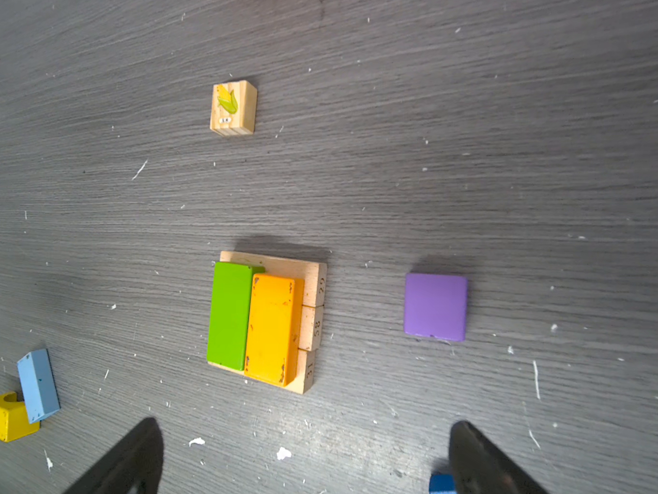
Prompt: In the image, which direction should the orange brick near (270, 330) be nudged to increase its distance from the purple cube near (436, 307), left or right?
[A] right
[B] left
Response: B

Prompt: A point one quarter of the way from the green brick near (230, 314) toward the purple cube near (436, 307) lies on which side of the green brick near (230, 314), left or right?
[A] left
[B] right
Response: B

